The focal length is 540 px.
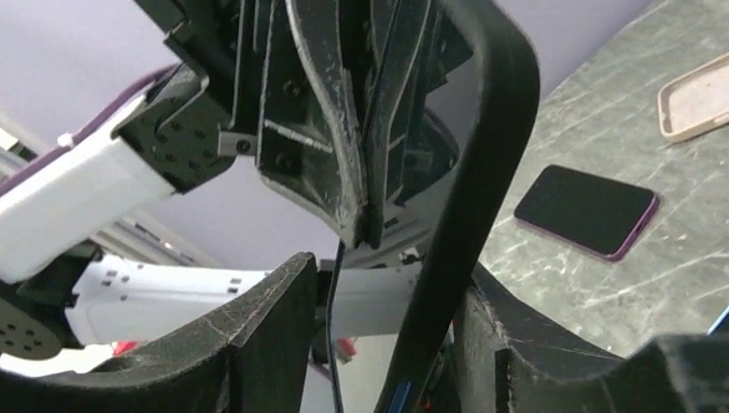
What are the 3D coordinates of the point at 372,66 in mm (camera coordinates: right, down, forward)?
(3, -50, 192)

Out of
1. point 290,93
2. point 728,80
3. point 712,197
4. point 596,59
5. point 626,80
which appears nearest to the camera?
point 290,93

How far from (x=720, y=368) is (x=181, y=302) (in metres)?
0.453

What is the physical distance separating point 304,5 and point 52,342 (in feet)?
1.254

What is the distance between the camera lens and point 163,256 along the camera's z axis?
29.86 inches

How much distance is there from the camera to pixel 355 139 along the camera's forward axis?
0.175 m

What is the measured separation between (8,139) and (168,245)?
9.29 inches

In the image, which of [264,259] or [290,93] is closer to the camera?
[290,93]

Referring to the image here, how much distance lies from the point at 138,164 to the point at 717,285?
390 millimetres

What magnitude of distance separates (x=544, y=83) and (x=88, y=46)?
559 millimetres

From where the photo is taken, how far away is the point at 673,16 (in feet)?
1.839

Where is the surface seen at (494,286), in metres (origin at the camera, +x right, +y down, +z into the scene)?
(0.028, 0.017, 0.113)

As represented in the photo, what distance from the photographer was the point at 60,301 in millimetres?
442

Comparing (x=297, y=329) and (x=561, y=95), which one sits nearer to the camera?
(x=297, y=329)

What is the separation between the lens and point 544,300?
46.7cm

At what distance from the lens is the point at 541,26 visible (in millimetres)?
641

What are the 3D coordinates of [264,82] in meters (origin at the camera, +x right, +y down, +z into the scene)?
(-0.039, -0.048, 0.214)

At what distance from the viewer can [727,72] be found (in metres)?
0.451

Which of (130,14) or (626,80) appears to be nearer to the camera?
(626,80)

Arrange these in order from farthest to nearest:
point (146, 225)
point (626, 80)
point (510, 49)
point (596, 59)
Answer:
point (146, 225) → point (596, 59) → point (626, 80) → point (510, 49)

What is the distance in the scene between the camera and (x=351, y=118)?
0.179 meters

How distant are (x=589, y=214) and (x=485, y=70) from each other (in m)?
0.431

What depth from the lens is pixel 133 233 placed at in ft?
2.442
